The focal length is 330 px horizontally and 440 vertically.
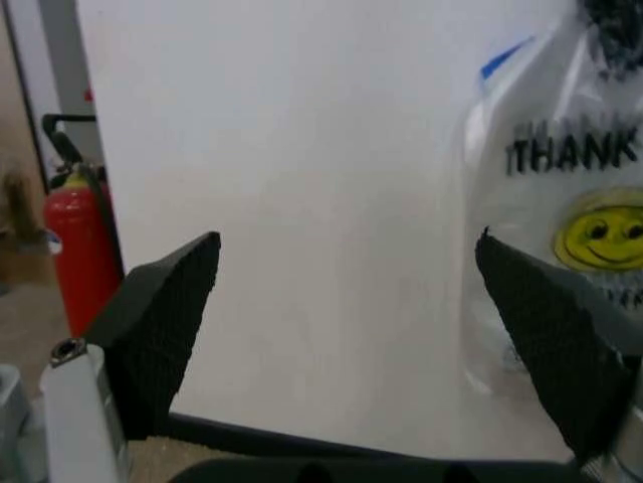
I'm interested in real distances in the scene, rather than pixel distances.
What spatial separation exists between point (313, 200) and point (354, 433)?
32.7 centimetres

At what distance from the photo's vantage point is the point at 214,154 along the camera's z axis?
1.804 ft

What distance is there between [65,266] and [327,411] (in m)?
0.56

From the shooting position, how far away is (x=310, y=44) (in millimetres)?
474

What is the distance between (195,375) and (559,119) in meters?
0.69

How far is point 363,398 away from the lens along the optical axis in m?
0.57

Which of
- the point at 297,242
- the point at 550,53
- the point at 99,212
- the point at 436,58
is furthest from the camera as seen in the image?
the point at 99,212

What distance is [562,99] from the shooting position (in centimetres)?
38.9

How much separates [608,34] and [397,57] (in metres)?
0.23

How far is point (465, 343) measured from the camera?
47.1 cm

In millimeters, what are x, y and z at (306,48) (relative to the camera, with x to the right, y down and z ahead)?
(-18, -213, 476)

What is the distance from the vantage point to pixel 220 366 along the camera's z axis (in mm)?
642

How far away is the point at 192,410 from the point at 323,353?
0.32 meters

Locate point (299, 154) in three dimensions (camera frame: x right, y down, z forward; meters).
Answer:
(-0.031, -0.104, 0.513)

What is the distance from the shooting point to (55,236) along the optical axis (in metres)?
0.64

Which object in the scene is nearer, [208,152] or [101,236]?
[208,152]

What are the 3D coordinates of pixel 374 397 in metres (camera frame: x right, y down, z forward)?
(0.096, 0.202, 0.569)

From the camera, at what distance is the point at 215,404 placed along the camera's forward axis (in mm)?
666

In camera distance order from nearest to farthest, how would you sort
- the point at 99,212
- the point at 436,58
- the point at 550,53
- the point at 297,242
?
the point at 550,53
the point at 436,58
the point at 297,242
the point at 99,212

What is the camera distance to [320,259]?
54.0cm

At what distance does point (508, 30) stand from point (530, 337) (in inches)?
16.57

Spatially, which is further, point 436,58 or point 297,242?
point 297,242

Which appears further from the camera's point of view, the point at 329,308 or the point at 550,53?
the point at 329,308
